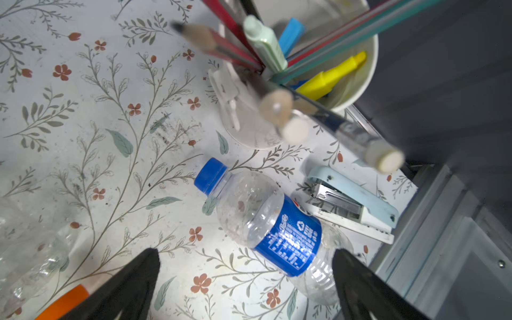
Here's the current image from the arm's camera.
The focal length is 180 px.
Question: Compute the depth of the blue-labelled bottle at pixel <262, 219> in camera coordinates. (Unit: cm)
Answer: 14.4 centimeters

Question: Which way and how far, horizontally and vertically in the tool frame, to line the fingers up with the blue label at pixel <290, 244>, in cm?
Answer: right 3.6 centimeters, then down 3.4 centimeters

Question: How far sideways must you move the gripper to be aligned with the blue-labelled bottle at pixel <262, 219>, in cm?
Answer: right 1.4 centimeters

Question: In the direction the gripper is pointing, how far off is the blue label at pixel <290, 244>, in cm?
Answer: 3.4 centimeters

